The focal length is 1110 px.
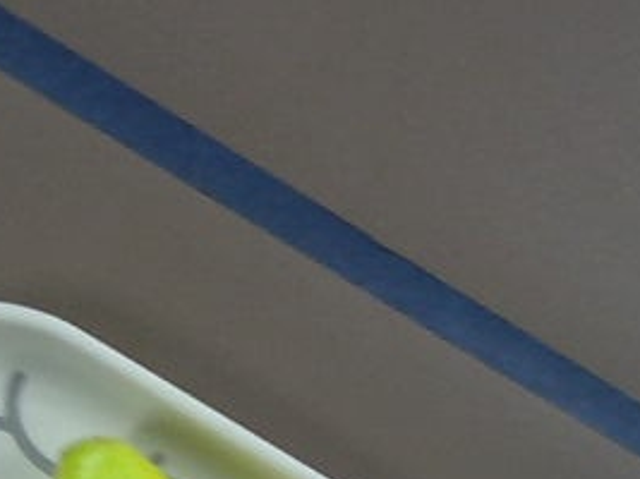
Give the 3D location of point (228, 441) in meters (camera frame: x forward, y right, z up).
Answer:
(0.199, -0.017, -0.037)

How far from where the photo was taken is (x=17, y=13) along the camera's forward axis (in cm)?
20.6

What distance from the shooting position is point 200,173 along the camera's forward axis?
211mm

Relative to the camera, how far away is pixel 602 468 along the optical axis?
0.22 m

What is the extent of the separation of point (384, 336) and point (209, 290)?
1.39 inches

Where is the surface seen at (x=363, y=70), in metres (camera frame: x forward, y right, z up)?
(0.220, 0.008, 0.032)

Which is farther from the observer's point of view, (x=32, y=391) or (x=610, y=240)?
(x=610, y=240)

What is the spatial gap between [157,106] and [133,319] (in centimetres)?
4.0

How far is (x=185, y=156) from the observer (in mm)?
211

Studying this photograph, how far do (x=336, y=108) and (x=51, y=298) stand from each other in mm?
65

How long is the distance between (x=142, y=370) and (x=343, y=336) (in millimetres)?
40

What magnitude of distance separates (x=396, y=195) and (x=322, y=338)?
0.104 ft

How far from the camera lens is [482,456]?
21.8cm

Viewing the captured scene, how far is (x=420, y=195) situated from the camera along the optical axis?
0.724 ft

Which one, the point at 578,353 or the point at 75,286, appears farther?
the point at 578,353

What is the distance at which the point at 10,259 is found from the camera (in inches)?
7.90

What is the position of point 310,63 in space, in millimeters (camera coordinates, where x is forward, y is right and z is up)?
(218, -2, 33)

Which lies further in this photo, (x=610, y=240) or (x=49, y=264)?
(x=610, y=240)

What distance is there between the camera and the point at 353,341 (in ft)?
0.70

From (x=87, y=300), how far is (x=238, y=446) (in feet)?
0.13

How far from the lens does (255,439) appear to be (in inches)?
7.85
